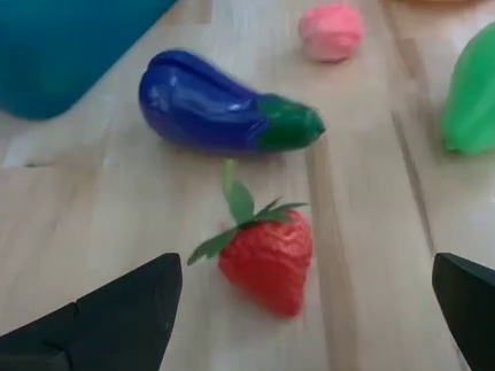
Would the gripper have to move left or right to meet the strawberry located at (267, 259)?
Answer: Left
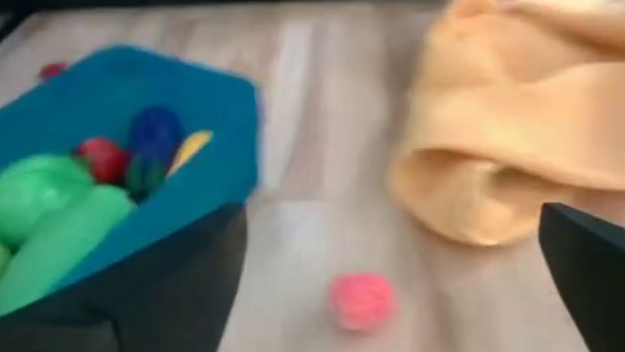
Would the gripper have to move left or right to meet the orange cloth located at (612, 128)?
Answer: Right
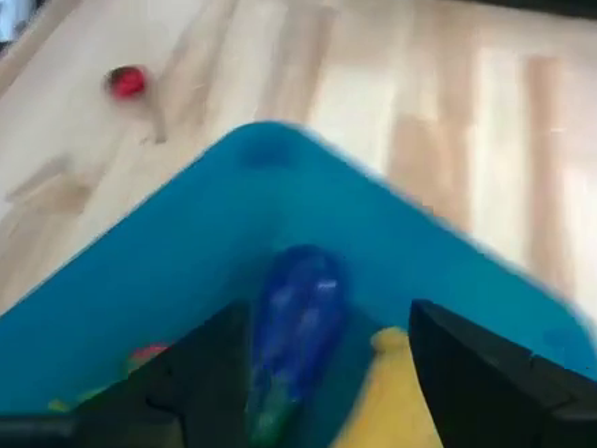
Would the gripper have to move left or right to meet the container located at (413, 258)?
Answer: Right
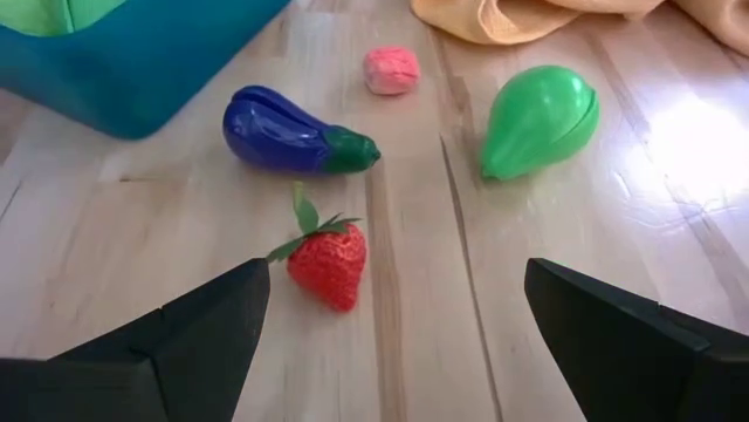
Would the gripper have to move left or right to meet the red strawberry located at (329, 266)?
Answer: Left
